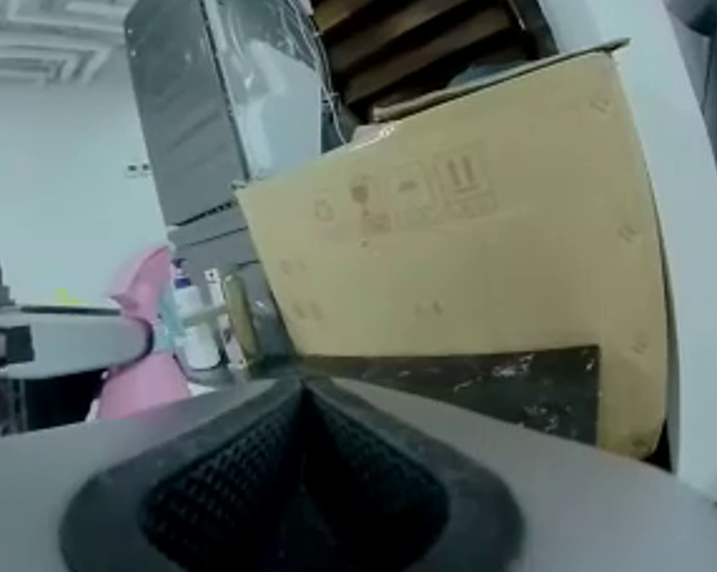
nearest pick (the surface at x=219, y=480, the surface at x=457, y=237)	the surface at x=219, y=480
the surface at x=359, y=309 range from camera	51.6 centimeters
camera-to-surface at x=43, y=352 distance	15.8 centimeters
